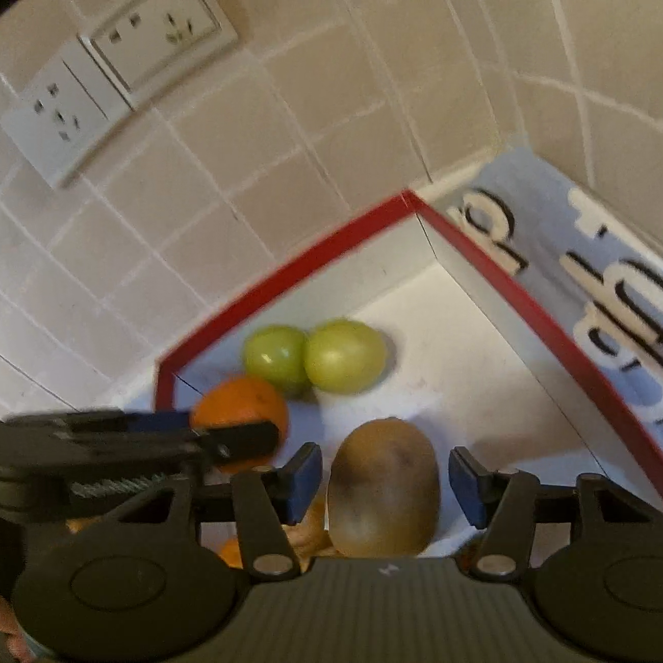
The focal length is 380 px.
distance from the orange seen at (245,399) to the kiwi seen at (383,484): 4.2in
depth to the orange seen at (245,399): 7.5in
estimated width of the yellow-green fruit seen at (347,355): 1.9in
